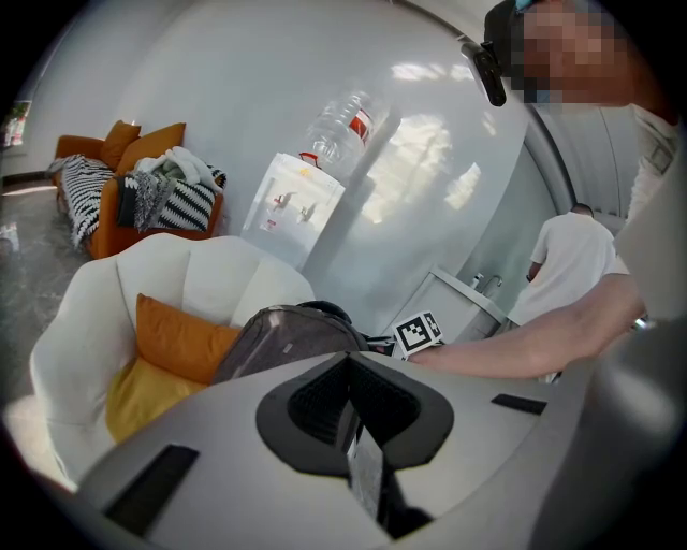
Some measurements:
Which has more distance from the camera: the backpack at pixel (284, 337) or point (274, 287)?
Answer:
Point (274, 287) is deeper.
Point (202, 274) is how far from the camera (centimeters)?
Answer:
It's 40.4 cm away.
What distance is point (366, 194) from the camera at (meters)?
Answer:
I'd say 0.857 m.
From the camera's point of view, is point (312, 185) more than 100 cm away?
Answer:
No
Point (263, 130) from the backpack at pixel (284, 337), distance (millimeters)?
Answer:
Around 1071 mm, point to point.
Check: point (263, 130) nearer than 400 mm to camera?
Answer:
No
